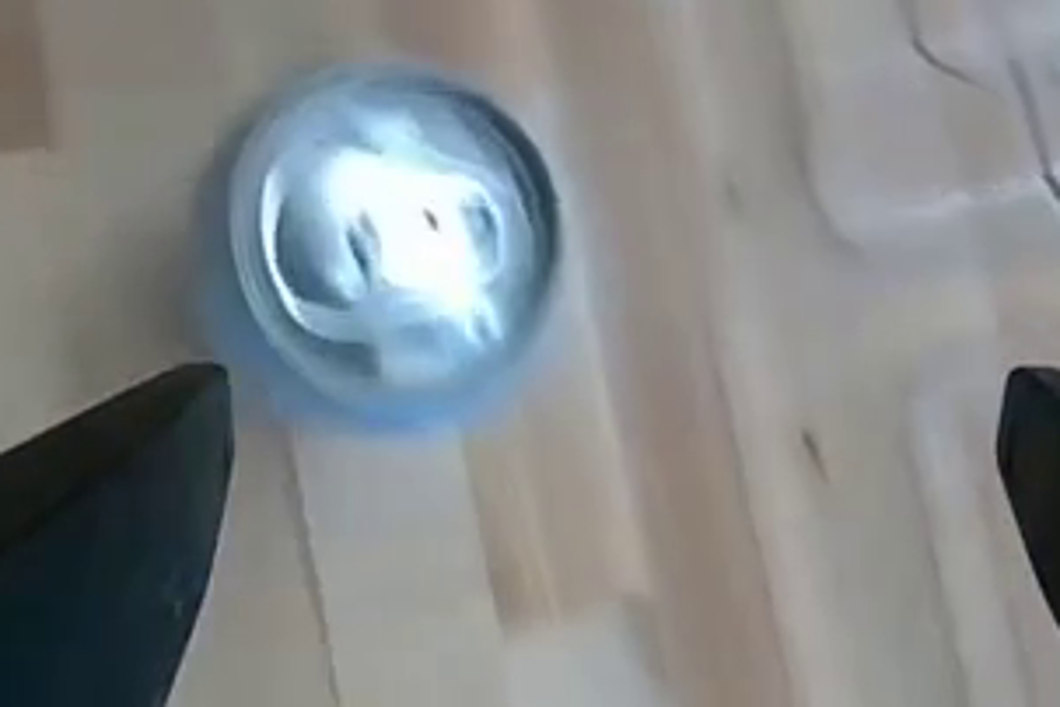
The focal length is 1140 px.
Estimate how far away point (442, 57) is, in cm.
31.6
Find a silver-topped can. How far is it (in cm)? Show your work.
Location: (379, 222)
Opposite edges: (381, 68), (381, 428)
Apparent size = 428 - 68 = 360 px
Real size ~ 5.7 cm
Depth = focal length * real size / apparent size = 1140 * 5.7 / 360 = 18.1 cm
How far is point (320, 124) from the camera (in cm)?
17.4
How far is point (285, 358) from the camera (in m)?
0.179
